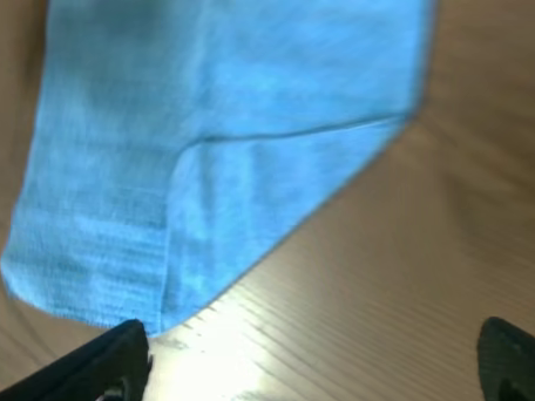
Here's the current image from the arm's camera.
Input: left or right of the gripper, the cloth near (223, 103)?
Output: left
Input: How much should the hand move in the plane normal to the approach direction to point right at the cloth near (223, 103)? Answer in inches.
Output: left 2.4; up 1.0
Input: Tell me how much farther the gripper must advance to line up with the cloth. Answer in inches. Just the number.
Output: 8.2
